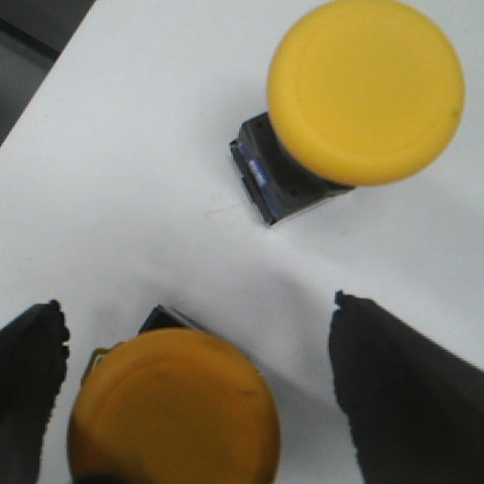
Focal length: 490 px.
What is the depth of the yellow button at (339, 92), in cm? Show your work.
True size ≈ 3.7 cm
Opposite edges: (268, 92), (463, 92)
Apparent size = 463 − 268 = 195 px
Depth = focal length × true size ÷ apparent size = 490 × 3.7 ÷ 195 = 9.3 cm
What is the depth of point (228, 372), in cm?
9.0
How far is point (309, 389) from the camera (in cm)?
16.1
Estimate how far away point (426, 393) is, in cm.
8.0
